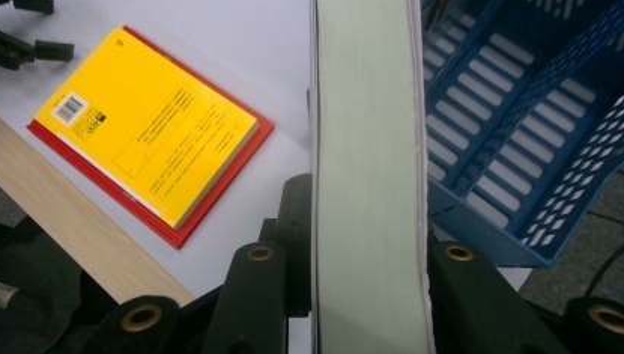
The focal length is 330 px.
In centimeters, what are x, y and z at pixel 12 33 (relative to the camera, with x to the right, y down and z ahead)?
(-40.0, -19.1, 43.3)

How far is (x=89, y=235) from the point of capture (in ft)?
1.25

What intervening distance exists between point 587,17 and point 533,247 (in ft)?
0.81

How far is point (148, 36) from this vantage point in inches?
16.75

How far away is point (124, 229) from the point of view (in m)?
0.37

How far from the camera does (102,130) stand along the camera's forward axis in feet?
1.20

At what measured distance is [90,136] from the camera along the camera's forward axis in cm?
36.4

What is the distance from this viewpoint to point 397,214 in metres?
0.07

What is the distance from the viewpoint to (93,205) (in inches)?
15.28

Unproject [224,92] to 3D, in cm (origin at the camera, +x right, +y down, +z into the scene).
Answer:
(-10.5, -10.2, 39.3)

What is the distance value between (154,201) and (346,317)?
0.33 meters

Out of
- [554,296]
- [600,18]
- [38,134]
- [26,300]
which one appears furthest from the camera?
[554,296]

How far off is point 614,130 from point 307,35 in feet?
1.13

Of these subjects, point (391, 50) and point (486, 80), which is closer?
point (391, 50)

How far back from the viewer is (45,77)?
0.41 metres

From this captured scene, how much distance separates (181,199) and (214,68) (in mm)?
175

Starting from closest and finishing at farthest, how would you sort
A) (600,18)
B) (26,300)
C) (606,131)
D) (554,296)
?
(600,18) → (606,131) → (26,300) → (554,296)

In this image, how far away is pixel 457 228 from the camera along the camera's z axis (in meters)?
0.32

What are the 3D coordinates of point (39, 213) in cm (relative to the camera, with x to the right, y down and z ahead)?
(-33.1, 4.4, 39.2)

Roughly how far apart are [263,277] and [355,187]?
26 mm

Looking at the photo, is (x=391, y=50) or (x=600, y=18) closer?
(x=391, y=50)

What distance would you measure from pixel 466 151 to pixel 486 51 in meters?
0.14

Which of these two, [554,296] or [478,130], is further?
[554,296]
